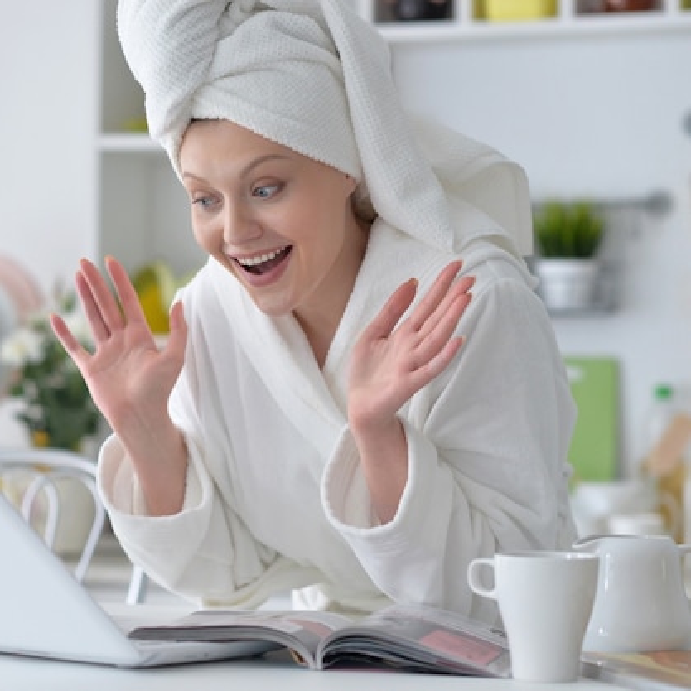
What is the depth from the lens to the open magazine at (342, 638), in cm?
244.0
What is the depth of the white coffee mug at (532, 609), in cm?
235.1
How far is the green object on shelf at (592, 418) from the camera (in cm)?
529.0
